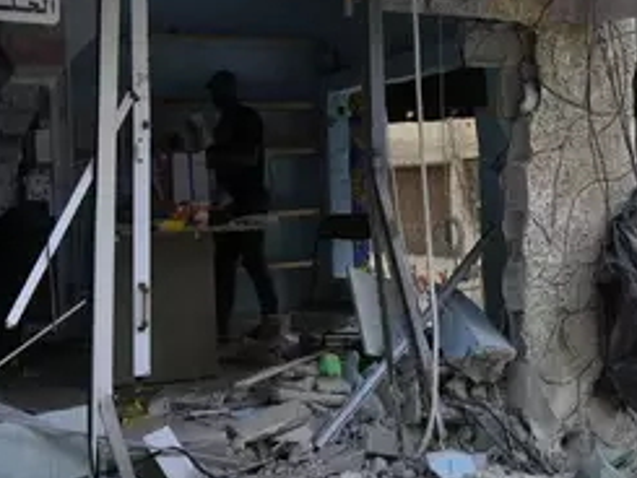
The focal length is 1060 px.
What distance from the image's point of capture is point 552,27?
5.87 metres

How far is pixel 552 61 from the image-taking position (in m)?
5.89

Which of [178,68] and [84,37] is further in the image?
[178,68]

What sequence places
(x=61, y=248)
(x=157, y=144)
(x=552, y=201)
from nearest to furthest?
(x=61, y=248) < (x=552, y=201) < (x=157, y=144)

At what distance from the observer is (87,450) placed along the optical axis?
4798 mm

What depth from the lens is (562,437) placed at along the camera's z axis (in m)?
5.97

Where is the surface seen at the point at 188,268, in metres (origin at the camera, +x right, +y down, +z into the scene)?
(-0.76, 0.17, 6.41)

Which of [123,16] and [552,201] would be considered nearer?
[123,16]

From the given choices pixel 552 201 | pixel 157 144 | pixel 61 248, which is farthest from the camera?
pixel 157 144

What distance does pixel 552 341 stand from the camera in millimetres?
5925

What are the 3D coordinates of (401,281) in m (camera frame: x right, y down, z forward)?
(0.43, 0.22, 5.40)

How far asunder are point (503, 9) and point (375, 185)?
4.17 ft

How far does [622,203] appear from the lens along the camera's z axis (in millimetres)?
6145

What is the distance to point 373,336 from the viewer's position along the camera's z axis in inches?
220

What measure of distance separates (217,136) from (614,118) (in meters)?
2.80

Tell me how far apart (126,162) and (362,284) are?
4.86 ft

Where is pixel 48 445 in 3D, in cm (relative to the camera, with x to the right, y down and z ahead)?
(-116, 89, 481)

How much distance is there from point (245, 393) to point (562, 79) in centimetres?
249

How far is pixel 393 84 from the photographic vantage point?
7.52m

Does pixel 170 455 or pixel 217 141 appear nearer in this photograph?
pixel 170 455

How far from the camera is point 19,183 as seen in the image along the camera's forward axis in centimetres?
523

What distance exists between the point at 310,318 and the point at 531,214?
2.20m

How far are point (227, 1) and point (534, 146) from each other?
114 inches
